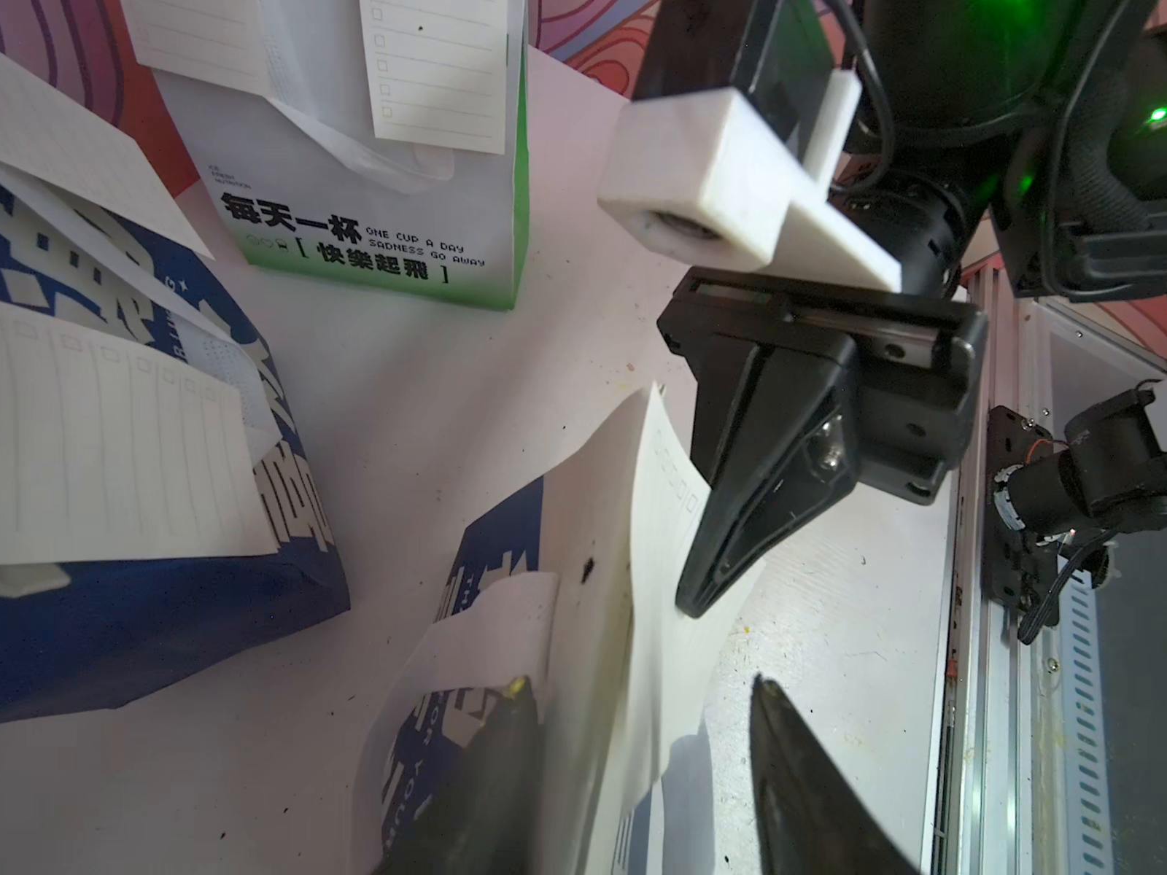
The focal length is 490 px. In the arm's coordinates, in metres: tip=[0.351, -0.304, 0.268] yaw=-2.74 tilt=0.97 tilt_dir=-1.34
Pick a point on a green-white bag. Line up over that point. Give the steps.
Green-white bag: pixel (391, 227)
Going straight down, the gripper lands at: (545, 703)
Gap right in the image ≈ -0.137 m
Gap up in the image ≈ 0.281 m
Image right, in the arm's axes = (cos(yaw), sin(yaw)) = (cos(-2.74), sin(-2.74)) = (-0.920, -0.391)
Image up, in the arm's axes = (-sin(yaw), cos(yaw)) = (0.391, -0.920)
Move = gap right × image right + gap up × image up = -0.137 × (-0.920, -0.391) + 0.281 × (0.391, -0.920) = (0.236, -0.205) m
New position = tip + move = (0.351, -0.304) + (0.236, -0.205) = (0.587, -0.509) m
Length of the move = √(0.236² + (-0.205)²) = 0.313 m
Lined up before moving (within 0.02 m)? 0.313 ≥ 0.02, so no
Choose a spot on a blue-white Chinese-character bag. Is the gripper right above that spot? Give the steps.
Blue-white Chinese-character bag: pixel (127, 622)
Going straight down, the gripper lands at: (545, 703)
Gap right in the image ≈ -0.158 m
Gap up in the image ≈ 0.025 m
Image right, in the arm's axes = (cos(yaw), sin(yaw)) = (cos(-2.74), sin(-2.74)) = (-0.920, -0.391)
Image up, in the arm's axes = (-sin(yaw), cos(yaw)) = (0.391, -0.920)
Move = gap right × image right + gap up × image up = -0.158 × (-0.920, -0.391) + 0.025 × (0.391, -0.920) = (0.155, 0.039) m
New position = tip + move = (0.351, -0.304) + (0.155, 0.039) = (0.506, -0.265) m
Length of the move = √(0.155² + 0.039²) = 0.160 m
Lined up (within 0.02 m)? 0.160 ≥ 0.02, so no
